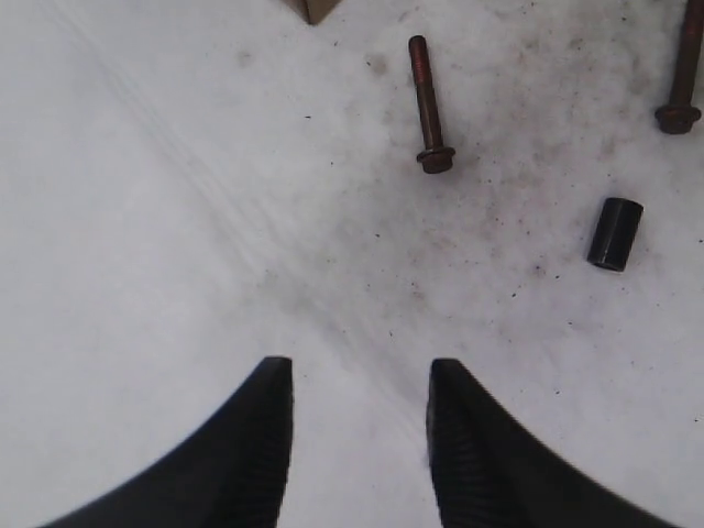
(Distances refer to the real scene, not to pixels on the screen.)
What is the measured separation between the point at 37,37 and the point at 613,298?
0.351 meters

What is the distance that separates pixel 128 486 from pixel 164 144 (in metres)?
0.264

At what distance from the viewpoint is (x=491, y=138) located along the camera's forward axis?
291 millimetres

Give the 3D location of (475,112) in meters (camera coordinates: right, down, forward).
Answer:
(0.066, -0.069, 0.293)

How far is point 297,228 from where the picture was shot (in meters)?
0.297

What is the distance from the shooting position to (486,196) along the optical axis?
0.949 feet

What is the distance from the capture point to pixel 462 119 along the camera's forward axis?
293mm

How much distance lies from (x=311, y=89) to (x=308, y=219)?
0.237ft

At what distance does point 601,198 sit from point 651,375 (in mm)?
93

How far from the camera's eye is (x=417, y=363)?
0.286 meters

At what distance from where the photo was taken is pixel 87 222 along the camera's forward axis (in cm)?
30.9

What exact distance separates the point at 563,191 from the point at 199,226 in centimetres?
19.7

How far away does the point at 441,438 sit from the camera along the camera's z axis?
0.342 feet

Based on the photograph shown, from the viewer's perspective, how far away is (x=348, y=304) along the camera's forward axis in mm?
292

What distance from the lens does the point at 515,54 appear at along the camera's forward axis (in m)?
0.293

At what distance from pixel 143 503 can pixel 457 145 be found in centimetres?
25.5

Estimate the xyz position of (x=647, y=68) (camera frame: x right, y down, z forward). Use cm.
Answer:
(15.3, -9.0, 28.6)

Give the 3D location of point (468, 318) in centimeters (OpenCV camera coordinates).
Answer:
(6.1, 4.1, 28.6)
